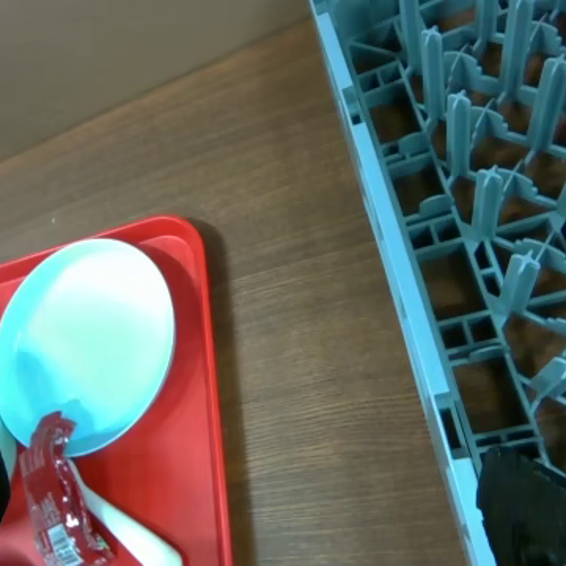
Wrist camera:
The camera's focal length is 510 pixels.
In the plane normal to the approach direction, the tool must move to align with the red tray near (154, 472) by 6.4 cm to the left and 21.8 cm down.
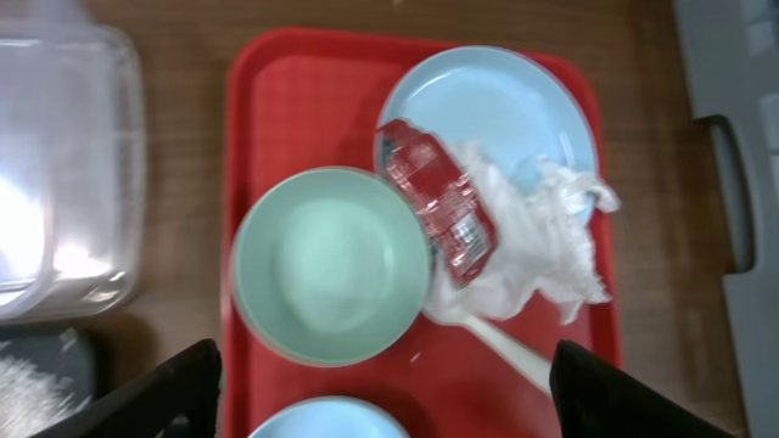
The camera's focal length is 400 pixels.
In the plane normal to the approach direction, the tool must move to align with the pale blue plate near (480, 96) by 7.5 cm to the right and 2.1 cm up.
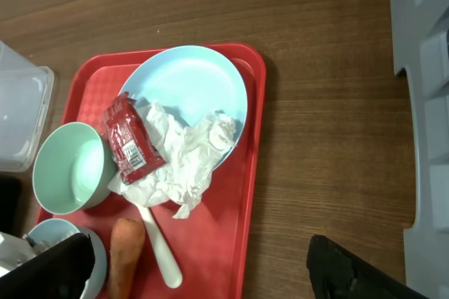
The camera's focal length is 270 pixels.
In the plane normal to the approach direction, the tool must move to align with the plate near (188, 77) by 1.5 cm to the left and 0.6 cm up.
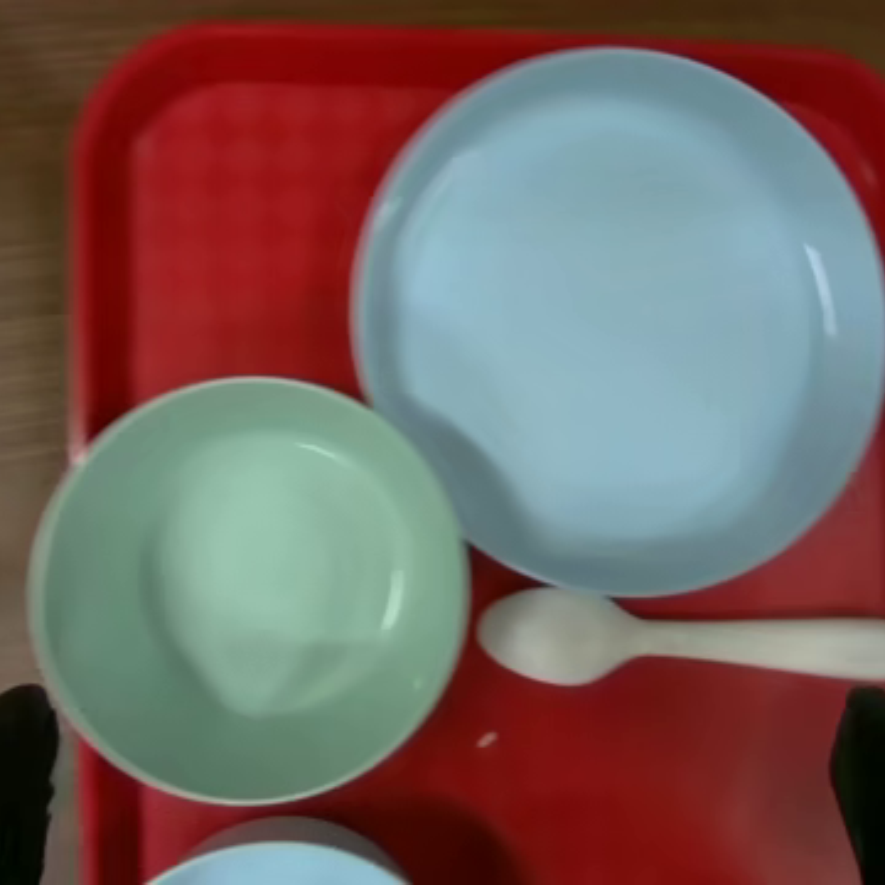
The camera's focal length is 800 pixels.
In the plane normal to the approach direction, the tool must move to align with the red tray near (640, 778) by 6.7 cm to the right and 15.8 cm down.
